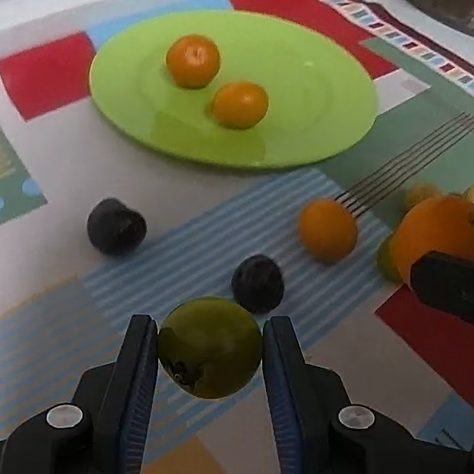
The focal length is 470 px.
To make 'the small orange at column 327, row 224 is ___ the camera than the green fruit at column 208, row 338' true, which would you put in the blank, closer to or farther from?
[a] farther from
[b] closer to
a
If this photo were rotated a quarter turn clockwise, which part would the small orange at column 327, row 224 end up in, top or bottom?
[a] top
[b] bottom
b
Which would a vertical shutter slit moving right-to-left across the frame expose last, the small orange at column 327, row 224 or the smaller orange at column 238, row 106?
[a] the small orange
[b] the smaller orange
b
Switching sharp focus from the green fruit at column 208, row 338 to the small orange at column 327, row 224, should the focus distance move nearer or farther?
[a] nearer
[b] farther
b
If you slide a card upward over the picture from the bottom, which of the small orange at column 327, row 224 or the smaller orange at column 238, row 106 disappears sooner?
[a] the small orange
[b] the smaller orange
a
